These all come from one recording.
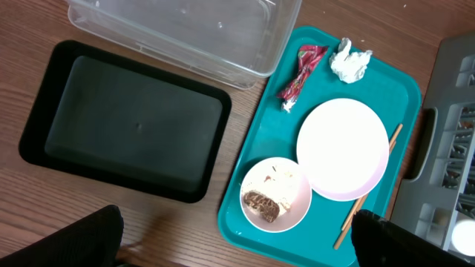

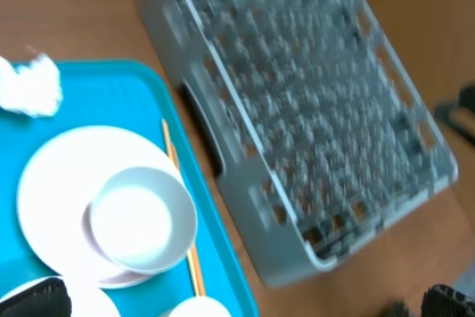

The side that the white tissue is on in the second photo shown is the left.
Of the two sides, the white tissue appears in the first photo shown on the right.
